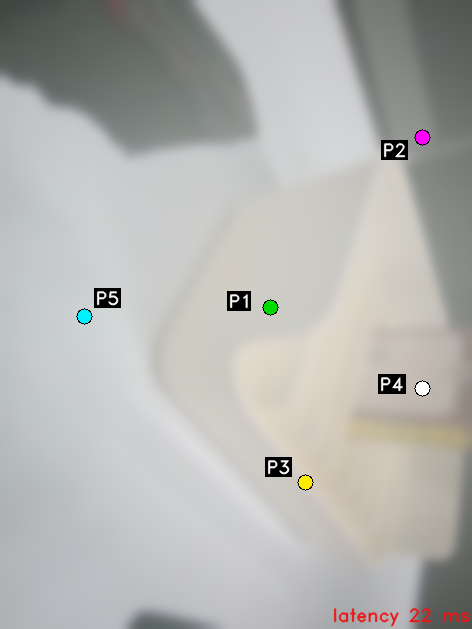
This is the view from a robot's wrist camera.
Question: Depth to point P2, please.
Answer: 174.9 cm.

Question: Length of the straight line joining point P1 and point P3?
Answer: 9.6 cm.

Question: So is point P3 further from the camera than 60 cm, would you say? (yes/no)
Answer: No.

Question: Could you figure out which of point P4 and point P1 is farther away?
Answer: Point P4.

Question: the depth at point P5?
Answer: 20.4 cm.

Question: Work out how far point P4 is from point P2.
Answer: 171.6 cm.

